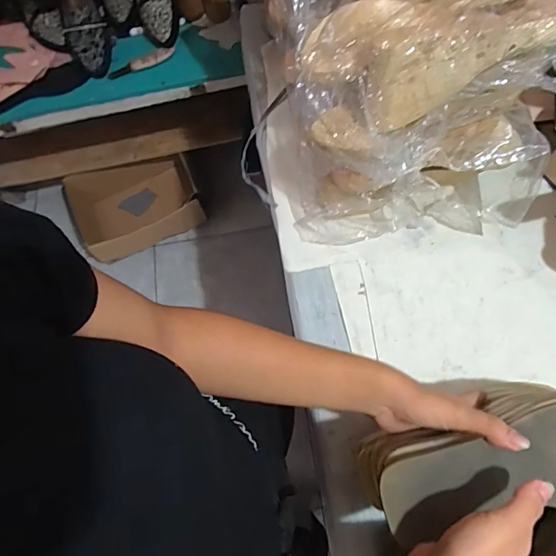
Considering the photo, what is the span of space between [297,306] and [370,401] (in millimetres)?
207

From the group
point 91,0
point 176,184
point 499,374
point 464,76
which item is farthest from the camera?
point 176,184

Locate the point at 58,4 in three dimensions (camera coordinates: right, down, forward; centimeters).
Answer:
(-45.6, -57.5, 89.0)

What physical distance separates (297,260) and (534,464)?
34.5 cm

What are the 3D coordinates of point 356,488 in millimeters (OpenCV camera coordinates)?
(90, 231, 521)

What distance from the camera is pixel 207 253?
1489 millimetres

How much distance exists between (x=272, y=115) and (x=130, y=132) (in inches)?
33.30

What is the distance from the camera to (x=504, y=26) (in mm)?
365

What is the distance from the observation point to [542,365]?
20.97 inches

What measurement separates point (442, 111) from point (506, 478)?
1.104 ft

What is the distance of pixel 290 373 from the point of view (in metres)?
0.39

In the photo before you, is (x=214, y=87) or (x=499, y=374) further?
(x=214, y=87)

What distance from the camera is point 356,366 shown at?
15.33 inches

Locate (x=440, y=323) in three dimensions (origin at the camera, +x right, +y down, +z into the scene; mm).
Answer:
(208, 53, 565)

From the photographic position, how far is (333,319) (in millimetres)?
571

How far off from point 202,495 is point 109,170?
135.6 centimetres

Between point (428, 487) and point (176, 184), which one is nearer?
point (428, 487)

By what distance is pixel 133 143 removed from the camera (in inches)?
54.04

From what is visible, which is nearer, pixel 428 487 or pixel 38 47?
pixel 428 487

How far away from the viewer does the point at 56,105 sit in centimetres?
91.2

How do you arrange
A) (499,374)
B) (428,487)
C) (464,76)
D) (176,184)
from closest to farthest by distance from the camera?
1. (428,487)
2. (464,76)
3. (499,374)
4. (176,184)

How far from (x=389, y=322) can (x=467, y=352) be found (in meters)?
0.10

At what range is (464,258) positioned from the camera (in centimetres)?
58.9
